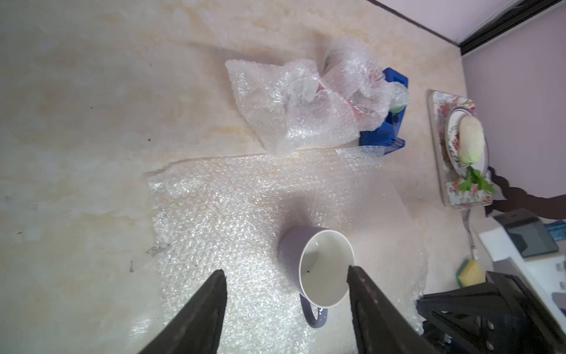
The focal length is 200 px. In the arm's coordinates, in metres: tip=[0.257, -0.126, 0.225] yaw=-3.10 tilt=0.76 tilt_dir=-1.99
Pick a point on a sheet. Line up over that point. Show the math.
Sheet: pixel (230, 221)
Going straight down, the gripper lands at: (228, 237)
Gap right in the image ~ 0.002 m
Gap up in the image ~ 0.022 m
Image right, in the arm's axes = (cos(yaw), sin(yaw)) = (cos(-3.10), sin(-3.10)) = (-0.999, -0.042)
Image up, in the arm's axes = (-sin(yaw), cos(yaw)) = (0.042, -0.999)
Move = gap right * image right + gap up * image up = 0.002 * (-0.999, -0.042) + 0.022 * (0.042, -0.999) = (-0.001, -0.022) m
Target = tip + move = (0.257, -0.126) + (-0.001, -0.022) = (0.256, -0.148) m
Distance to move = sqrt((-0.001)**2 + (-0.022)**2) = 0.022 m
Lined up before the move (within 0.02 m)? 0.022 >= 0.02, so no
